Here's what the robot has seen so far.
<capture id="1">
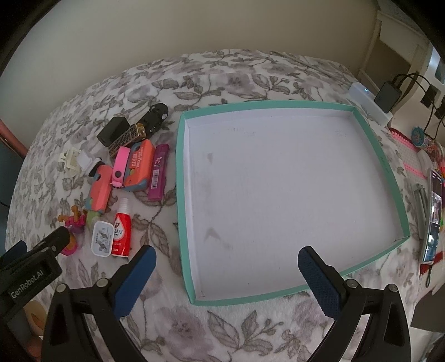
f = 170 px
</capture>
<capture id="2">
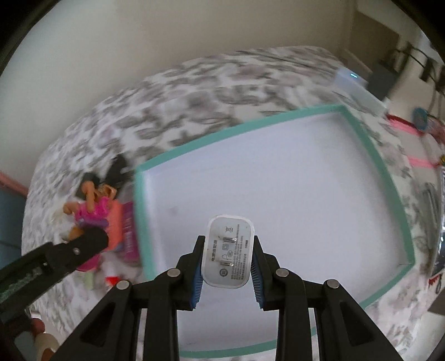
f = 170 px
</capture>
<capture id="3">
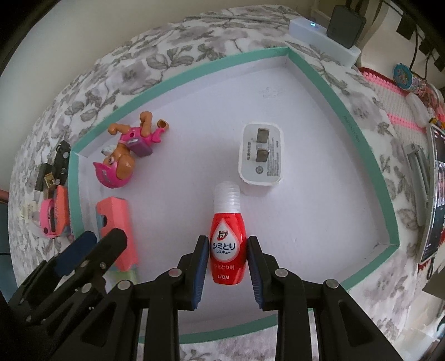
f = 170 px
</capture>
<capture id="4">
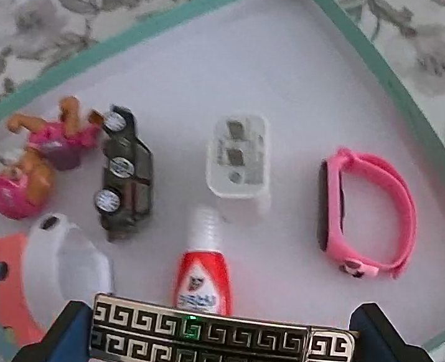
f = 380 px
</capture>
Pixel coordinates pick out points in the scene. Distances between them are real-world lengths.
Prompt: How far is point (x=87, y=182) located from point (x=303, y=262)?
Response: About 0.131 m apart.

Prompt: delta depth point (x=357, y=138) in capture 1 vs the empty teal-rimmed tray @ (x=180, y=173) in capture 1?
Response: Roughly 0.031 m.

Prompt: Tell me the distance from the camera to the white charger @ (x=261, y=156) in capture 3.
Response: Looks like 0.094 m.

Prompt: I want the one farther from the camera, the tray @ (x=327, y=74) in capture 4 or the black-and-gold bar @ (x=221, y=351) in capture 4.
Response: It would be the tray.

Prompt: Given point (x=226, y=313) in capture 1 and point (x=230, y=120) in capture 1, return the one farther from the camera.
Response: Point (x=230, y=120) in capture 1, I'd say.

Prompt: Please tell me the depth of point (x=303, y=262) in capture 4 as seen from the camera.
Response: Around 0.185 m.

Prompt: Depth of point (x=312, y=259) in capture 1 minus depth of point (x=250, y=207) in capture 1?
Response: Around -0.101 m, I think.

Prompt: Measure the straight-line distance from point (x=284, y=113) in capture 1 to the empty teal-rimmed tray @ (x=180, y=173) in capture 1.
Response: It comes to 0.174 m.

